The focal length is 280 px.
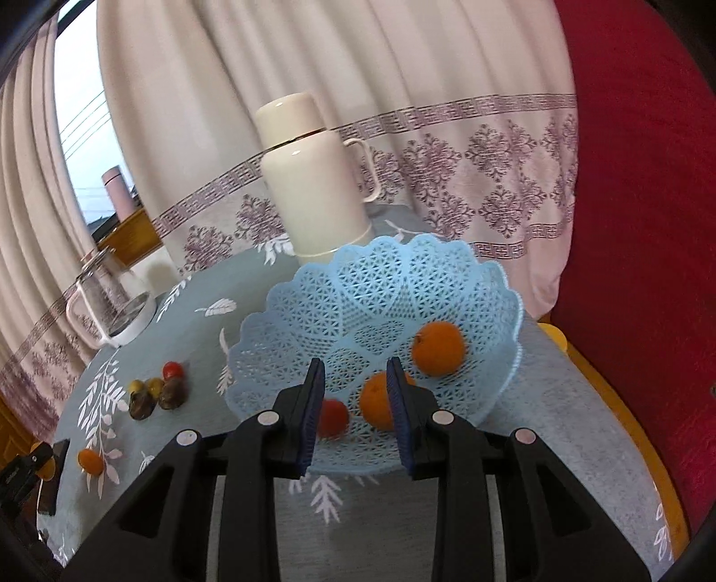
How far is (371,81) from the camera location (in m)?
0.445

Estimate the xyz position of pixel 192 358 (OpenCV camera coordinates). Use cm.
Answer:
(-21.2, 8.2, 30.8)

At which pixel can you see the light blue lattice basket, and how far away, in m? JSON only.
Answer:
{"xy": [358, 291], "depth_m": 0.276}

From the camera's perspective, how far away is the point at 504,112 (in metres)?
0.499

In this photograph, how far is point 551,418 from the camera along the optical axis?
0.127m

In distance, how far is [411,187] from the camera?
56.9 centimetres

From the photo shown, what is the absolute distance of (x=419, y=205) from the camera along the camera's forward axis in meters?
0.573

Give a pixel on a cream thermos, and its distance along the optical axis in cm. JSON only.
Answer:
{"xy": [313, 179], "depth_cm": 32.1}

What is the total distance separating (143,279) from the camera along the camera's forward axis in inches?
24.44

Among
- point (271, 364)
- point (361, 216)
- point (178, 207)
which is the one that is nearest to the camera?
point (271, 364)

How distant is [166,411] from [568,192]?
1123 millimetres

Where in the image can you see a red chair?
[636,224]

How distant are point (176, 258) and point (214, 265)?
11.0 cm

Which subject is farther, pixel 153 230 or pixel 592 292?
pixel 592 292

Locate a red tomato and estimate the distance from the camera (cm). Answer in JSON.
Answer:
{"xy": [334, 417], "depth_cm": 16.3}

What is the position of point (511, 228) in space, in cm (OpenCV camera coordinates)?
(42.4, -18.0, 64.9)

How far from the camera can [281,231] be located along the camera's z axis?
599 mm

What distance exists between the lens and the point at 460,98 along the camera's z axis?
49.5cm

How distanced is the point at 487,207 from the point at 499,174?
99 millimetres

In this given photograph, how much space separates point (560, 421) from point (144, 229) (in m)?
0.850

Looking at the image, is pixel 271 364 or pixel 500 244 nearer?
pixel 271 364
